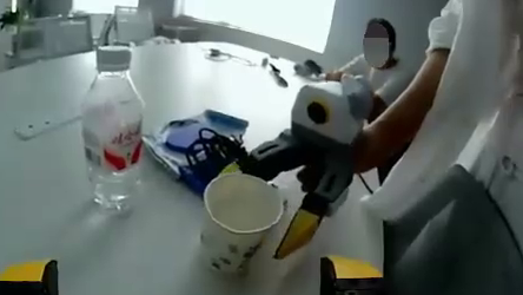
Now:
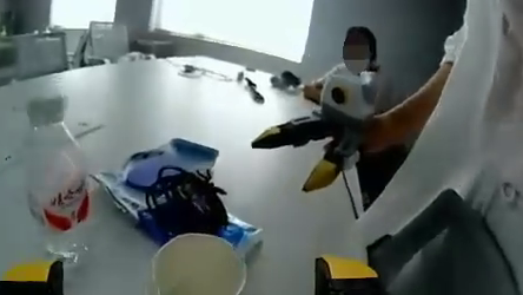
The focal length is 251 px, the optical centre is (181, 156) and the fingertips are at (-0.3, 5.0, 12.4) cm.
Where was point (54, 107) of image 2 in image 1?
[122, 57]
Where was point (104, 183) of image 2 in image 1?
[146, 142]
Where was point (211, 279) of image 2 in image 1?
[254, 206]
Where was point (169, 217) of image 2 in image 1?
[208, 171]
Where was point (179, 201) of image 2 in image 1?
[218, 158]
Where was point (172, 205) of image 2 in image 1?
[212, 162]
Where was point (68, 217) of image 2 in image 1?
[124, 157]
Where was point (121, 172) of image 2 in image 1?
[160, 135]
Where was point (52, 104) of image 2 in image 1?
[119, 54]
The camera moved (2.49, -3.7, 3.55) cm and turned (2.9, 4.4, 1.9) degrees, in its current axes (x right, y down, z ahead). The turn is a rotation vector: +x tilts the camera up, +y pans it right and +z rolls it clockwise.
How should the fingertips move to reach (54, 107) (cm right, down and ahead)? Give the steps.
Match in image 1: (122, 57)
Lens distortion: too large to triangulate
Depth ≈ 15.9 cm
Right of the camera ≈ -9.0 cm
Down from the camera ≈ -3.4 cm
From the fingertips = (right, down, depth) − fingertips = (-9.0, -3.4, 15.9) − (-0.3, 5.0, 12.4) = (-8.7, -8.4, 3.5) cm
Would the fingertips close on that exact spot? no
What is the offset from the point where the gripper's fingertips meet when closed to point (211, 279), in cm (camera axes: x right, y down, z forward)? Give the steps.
Match in image 1: (254, 206)
Lens distortion: too large to triangulate
Depth ≈ 19.8 cm
Right of the camera ≈ 2.6 cm
Down from the camera ≈ 10.6 cm
From the fingertips = (right, down, depth) − fingertips = (2.6, 10.6, 19.8) − (-0.3, 5.0, 12.4) = (2.9, 5.6, 7.4) cm
Would the fingertips close on that exact spot? no
